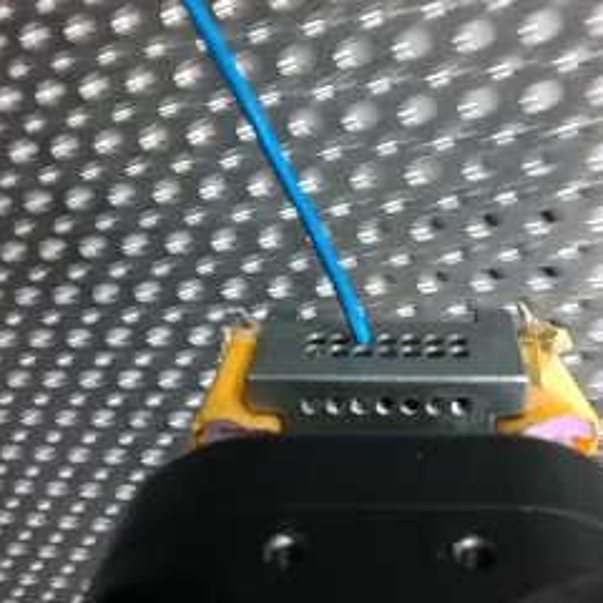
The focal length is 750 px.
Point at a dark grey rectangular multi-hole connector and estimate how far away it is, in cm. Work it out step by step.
Pixel: (435, 380)
Opposite edges: (249, 370), (523, 370)
Span in the image = 523 − 249 = 274 px
Real span ≈ 4.1 cm
Distance from the camera = focal length × real span ÷ span in the image = 750 × 4.1 ÷ 274 = 11.2 cm
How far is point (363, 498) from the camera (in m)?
0.079
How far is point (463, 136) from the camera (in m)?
0.250
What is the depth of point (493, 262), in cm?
26.4
